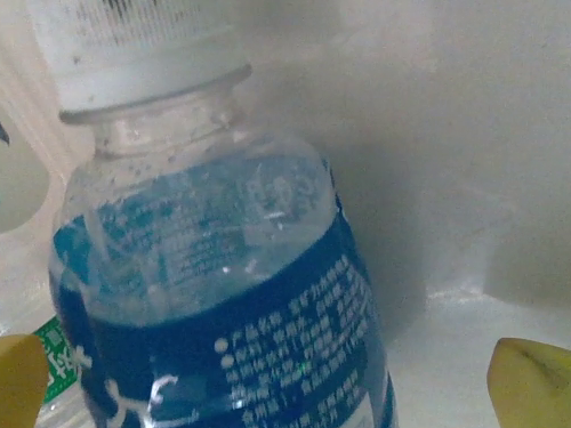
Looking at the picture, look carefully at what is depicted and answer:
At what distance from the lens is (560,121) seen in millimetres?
85

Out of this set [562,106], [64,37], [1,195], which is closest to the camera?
[64,37]

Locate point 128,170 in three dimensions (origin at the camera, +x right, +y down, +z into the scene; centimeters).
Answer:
(-2.5, -0.7, 6.9)

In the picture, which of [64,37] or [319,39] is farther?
[319,39]

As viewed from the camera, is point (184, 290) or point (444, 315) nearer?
point (184, 290)

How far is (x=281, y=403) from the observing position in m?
0.066

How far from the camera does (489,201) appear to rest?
96 mm

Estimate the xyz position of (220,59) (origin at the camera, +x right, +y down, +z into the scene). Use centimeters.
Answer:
(-1.0, -2.4, 6.7)

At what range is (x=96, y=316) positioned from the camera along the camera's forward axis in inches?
2.56

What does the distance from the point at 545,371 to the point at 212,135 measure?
0.070 meters

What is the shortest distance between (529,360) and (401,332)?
38 mm

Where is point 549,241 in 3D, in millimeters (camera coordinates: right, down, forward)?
(55, 6, 96)

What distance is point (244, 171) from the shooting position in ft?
0.229

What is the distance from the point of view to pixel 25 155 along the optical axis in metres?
0.118

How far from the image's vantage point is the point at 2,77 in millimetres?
124

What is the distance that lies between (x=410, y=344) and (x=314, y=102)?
6.8 centimetres

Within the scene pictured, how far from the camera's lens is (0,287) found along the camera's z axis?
11.4 centimetres

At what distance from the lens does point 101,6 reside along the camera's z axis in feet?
0.190

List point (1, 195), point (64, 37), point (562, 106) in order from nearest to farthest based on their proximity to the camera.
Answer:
point (64, 37) < point (562, 106) < point (1, 195)

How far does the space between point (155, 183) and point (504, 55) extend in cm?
6.7

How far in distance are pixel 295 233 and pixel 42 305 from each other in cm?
9.0

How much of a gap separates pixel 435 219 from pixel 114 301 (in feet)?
0.232
